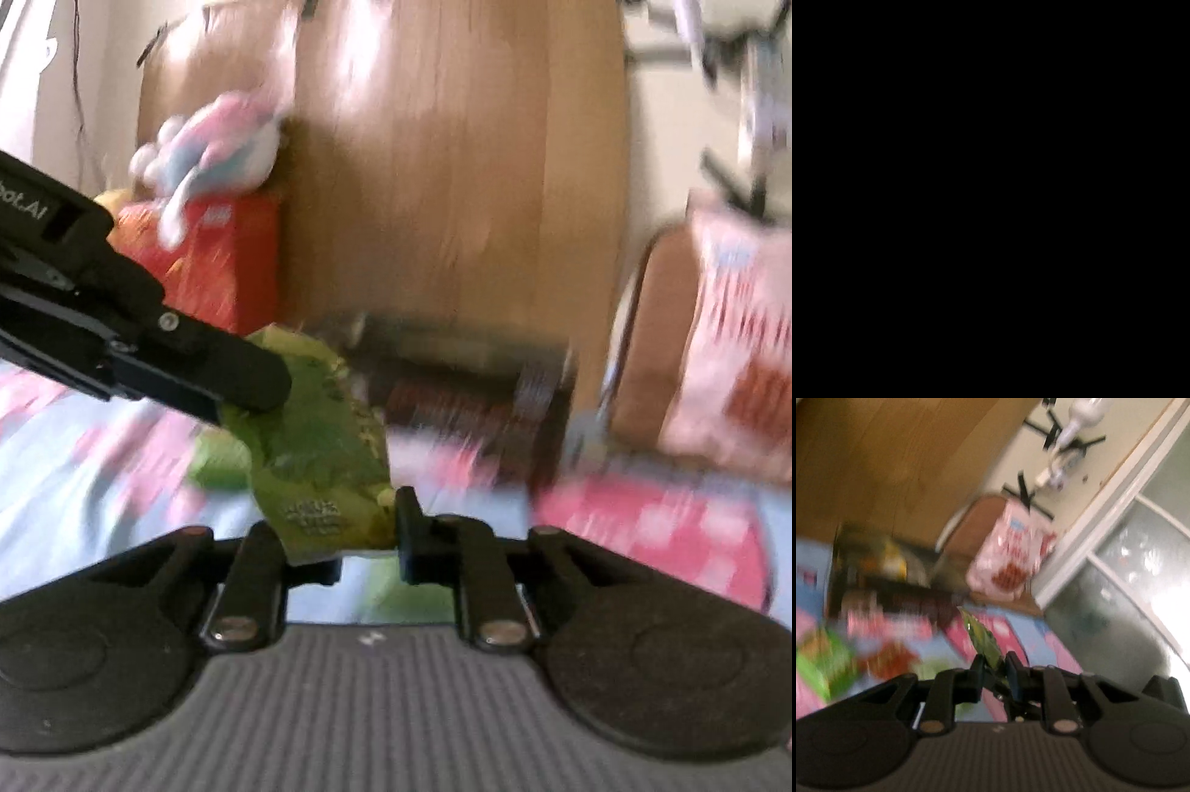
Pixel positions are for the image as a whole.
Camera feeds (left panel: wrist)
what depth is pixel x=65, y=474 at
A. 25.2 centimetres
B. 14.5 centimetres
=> A.
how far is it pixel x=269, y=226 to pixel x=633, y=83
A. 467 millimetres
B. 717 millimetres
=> A.
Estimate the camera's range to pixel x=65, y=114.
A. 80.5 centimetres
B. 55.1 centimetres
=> B.
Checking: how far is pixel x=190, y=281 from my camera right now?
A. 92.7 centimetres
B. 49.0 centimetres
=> B.
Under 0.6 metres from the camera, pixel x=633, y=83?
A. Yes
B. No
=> A.
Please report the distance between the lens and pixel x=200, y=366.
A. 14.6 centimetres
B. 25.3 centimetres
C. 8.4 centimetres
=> A.
